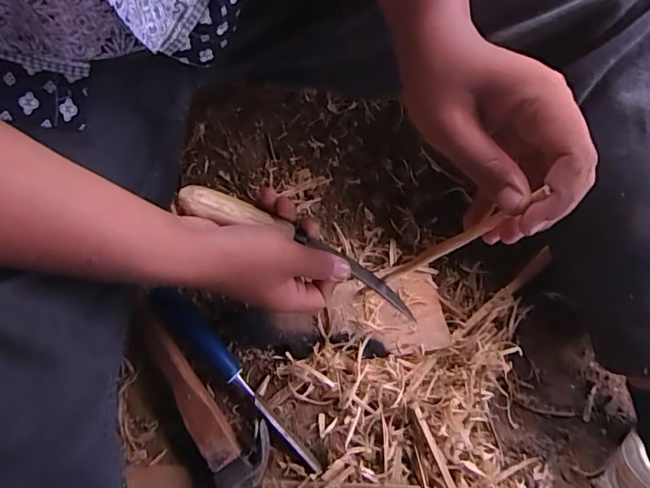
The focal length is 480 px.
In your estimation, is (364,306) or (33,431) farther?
(364,306)

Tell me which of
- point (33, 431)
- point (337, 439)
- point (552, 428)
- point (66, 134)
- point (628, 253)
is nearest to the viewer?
point (33, 431)

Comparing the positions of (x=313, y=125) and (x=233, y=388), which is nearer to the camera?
(x=233, y=388)

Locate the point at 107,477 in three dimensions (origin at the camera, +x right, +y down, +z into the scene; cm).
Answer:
(-14.7, 15.7, 31.2)

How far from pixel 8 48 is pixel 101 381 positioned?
218 mm

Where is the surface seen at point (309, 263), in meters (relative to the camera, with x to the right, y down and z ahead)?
(-0.012, 0.015, 0.351)

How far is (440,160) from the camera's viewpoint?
0.515 metres

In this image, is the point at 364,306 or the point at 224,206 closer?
the point at 224,206

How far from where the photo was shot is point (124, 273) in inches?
11.38

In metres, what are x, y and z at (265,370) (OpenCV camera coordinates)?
(-0.056, 0.119, 0.443)

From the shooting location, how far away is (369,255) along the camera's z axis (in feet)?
1.582

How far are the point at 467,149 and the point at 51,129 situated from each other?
263mm

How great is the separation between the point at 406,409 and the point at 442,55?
1.023ft

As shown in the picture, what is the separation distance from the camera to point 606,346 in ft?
1.435

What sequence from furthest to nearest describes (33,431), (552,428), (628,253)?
(552,428)
(628,253)
(33,431)

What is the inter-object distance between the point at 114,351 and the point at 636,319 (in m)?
0.403

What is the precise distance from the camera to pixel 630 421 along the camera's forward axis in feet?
1.594

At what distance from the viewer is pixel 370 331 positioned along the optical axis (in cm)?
44.9

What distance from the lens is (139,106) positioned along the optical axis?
348mm

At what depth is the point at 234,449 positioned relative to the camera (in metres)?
0.412

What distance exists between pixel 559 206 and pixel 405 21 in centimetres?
14.2

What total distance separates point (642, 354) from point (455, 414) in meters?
0.161

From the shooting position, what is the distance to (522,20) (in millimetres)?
346
